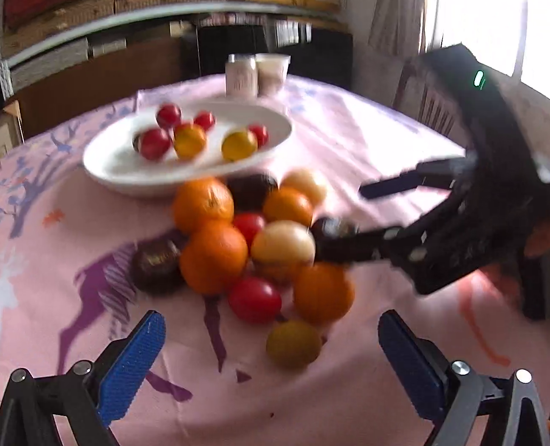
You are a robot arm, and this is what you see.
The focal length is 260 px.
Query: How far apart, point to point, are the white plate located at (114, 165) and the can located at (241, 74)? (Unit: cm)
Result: Approximately 30.7 cm.
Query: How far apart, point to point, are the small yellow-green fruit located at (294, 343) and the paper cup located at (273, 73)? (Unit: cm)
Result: Approximately 50.3 cm.
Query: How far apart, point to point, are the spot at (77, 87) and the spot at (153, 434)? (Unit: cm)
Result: Approximately 124.8 cm.
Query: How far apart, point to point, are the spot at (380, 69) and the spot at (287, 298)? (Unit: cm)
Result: Approximately 166.2 cm.
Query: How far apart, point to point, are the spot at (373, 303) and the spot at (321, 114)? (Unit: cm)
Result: Approximately 35.8 cm.
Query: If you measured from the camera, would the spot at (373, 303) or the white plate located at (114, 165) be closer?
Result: The spot at (373, 303).
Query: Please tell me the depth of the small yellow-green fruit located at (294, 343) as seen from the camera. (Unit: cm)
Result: Approximately 12.1 cm.
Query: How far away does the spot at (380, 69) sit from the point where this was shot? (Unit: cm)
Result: Approximately 132.1 cm.
